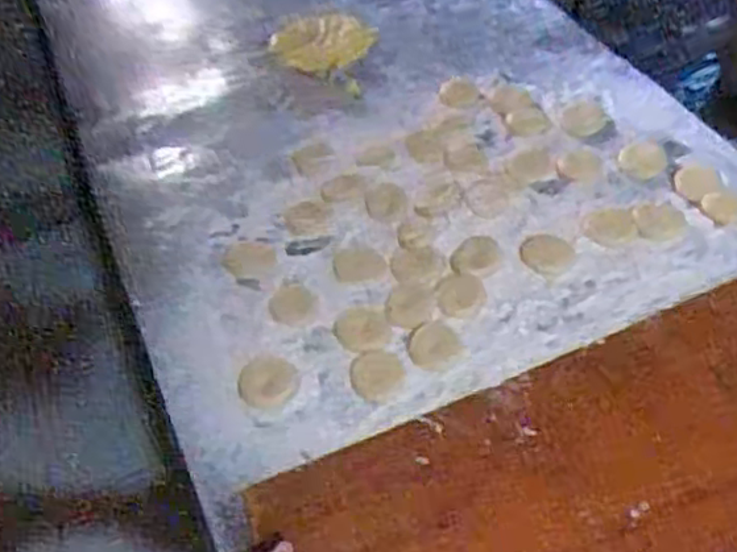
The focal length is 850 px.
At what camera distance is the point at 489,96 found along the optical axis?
38.31 inches

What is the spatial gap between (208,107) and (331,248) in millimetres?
360

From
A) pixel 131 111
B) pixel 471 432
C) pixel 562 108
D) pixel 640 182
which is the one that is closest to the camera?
pixel 471 432

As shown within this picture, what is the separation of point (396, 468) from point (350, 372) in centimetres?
10.7

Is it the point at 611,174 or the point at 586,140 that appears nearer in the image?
the point at 611,174

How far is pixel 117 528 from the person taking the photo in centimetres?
71.7

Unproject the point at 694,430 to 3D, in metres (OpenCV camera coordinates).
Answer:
(0.253, 0.120, 0.658)

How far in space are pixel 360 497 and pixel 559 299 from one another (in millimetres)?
260

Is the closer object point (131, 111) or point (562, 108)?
point (562, 108)

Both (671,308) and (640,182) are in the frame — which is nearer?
(671,308)

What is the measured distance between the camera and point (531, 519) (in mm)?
625

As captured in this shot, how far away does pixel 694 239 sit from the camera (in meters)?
0.796

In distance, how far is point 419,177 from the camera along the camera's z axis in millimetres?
885

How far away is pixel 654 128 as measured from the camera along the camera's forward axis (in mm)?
948

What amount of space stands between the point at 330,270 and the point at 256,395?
16.1 cm

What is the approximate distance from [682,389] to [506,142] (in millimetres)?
364

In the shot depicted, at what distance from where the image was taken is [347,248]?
0.858 meters

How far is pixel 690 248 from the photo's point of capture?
2.600 feet

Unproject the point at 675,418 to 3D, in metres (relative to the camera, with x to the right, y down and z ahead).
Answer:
(0.244, 0.113, 0.673)

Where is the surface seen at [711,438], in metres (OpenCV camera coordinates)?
(0.265, 0.125, 0.653)

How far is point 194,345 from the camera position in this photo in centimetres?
80.2

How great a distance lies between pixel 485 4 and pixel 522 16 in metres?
0.079

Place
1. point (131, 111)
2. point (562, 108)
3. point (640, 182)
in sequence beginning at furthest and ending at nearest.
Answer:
1. point (131, 111)
2. point (562, 108)
3. point (640, 182)
